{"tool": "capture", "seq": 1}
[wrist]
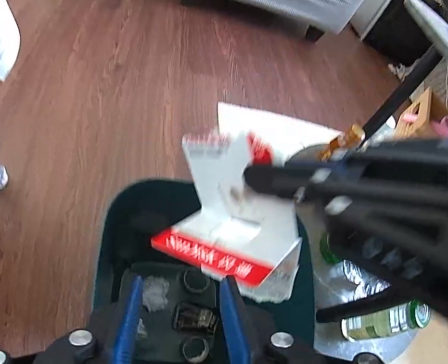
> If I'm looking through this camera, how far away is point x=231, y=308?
0.098 m
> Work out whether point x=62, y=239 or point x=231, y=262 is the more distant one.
Point x=62, y=239
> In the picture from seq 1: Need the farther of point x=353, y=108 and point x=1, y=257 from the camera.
Point x=353, y=108
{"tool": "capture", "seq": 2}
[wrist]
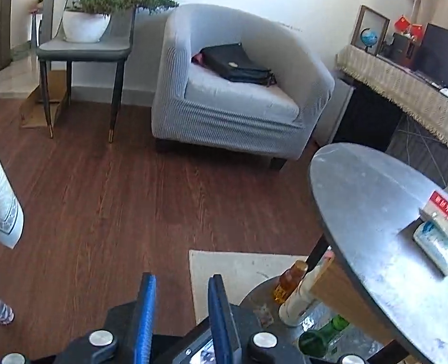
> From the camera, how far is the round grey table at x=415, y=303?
0.236 m
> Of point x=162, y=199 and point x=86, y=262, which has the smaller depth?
Point x=86, y=262
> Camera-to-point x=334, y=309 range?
0.409 m
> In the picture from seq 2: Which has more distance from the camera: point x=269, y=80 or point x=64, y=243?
Point x=269, y=80
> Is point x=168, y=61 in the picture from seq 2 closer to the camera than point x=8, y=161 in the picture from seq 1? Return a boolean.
False
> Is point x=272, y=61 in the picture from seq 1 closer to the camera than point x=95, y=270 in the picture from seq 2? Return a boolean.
False
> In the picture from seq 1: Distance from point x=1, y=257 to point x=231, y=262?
0.511 m
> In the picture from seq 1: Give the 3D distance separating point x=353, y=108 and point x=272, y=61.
0.347 m
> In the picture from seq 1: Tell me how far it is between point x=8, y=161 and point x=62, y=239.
0.229 m
